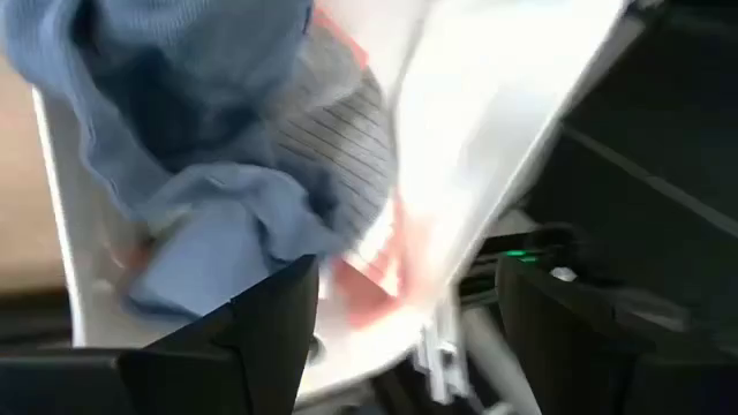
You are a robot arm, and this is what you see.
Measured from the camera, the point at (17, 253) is 0.16 meters away.
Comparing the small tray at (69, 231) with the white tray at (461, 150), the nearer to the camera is the small tray.
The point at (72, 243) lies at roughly 0.11 meters from the camera.
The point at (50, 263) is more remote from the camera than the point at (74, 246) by 0.05 meters.
